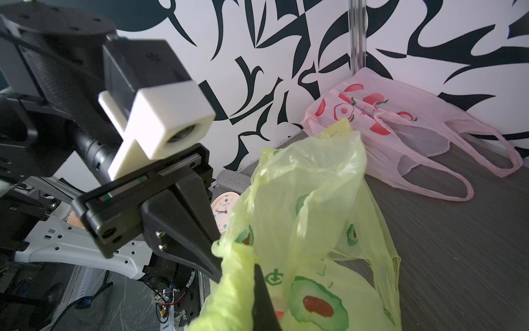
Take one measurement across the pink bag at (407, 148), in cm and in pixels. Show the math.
Physical size ≈ 24.1 cm
Edge pixels: (390, 185), (434, 96)
Apparent size = √((434 - 390)² + (185 - 96)²) = 99 px
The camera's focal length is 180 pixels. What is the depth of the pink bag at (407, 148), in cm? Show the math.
Depth = focal length · physical size / apparent size = 180 · 24.1 / 99 = 43.8 cm
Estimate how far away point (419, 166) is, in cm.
41.6
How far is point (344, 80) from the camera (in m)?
0.651
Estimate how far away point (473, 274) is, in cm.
29.2
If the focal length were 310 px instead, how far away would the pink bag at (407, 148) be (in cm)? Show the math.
Depth = focal length · physical size / apparent size = 310 · 24.1 / 99 = 75.5 cm
